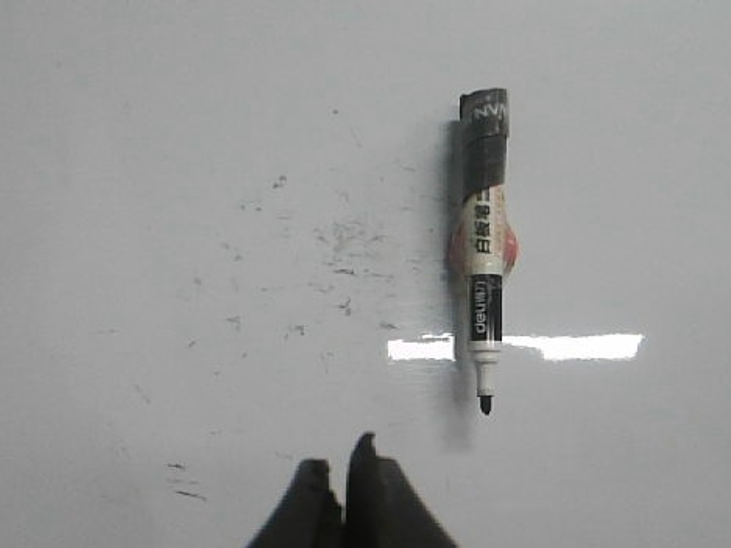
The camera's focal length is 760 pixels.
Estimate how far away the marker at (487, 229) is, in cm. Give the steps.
Physical size ≈ 13.8 cm
Edges: (487, 89), (487, 413)
Size in pixels = 413 - 89 = 324 px
Distance = focal length × physical size / size in pixels = 760 × 13.8 / 324 = 32.4 cm
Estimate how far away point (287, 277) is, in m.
0.344
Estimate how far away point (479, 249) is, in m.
0.321
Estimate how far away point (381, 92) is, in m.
0.353
